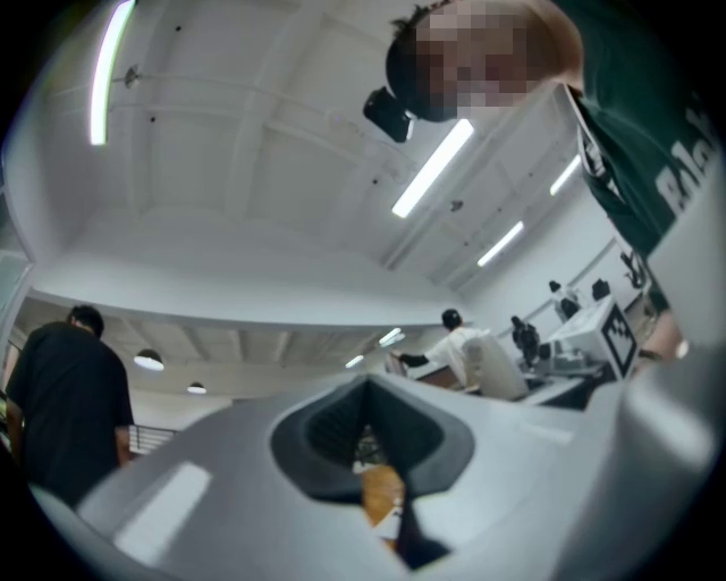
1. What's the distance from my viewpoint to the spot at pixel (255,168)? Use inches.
Looks like 62.6 inches.
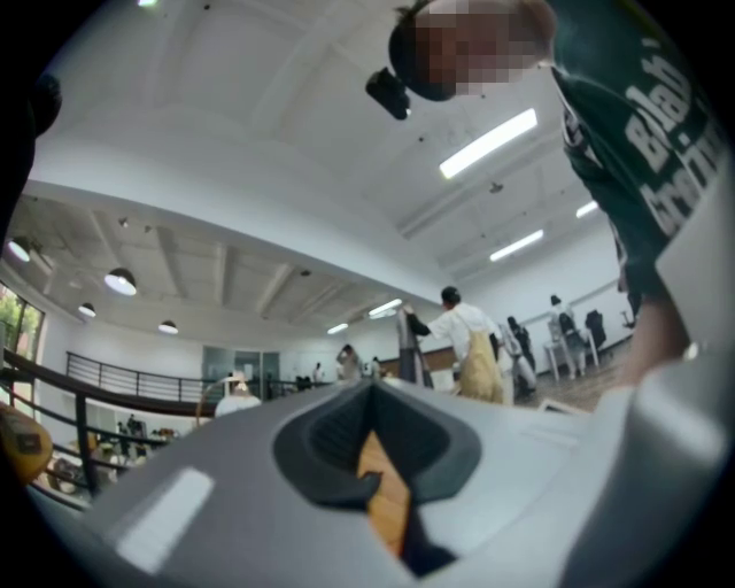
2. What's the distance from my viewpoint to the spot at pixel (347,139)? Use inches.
Looks like 67.5 inches.
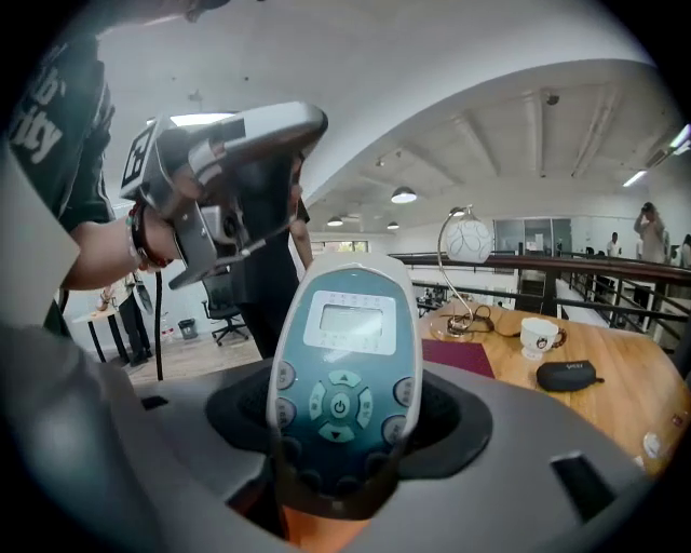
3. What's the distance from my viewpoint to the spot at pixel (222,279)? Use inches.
Looks like 77.8 inches.
